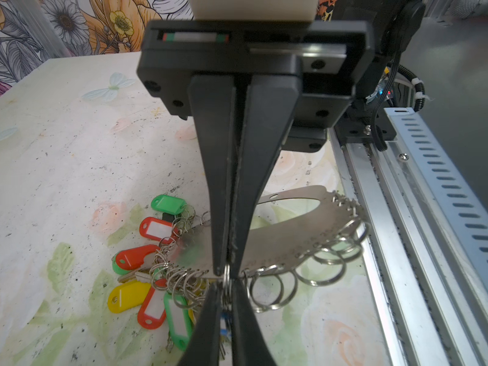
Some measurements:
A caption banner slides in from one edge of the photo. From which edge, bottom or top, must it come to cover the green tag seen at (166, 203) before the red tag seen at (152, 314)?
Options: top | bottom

top

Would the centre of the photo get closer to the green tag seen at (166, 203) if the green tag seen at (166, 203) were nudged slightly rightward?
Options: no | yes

yes

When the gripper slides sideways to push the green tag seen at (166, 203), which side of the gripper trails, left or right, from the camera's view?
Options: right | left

right

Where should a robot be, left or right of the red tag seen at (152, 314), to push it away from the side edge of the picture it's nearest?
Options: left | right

left

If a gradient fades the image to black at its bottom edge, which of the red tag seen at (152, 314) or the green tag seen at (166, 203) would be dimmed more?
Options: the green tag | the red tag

the red tag

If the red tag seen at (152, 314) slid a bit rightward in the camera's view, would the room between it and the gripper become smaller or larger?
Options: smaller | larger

smaller

